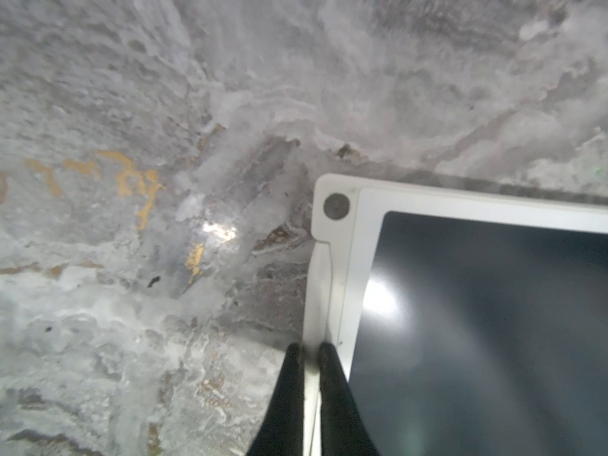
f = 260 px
(1) Identify whichever of point (601, 311) and point (455, 42) lies farther from the camera.
Solution: point (601, 311)
(2) Order point (528, 211) and point (419, 388) by distance to the camera: which is closest?
Solution: point (528, 211)
(3) What distance is point (115, 129) from the camera at, in millimeters? Roughly is fine.
Solution: 66 mm
(4) Give the 3D distance separating point (601, 311) and point (336, 387). Report lengths in millimeters. Roughly is fine.
Solution: 93 mm
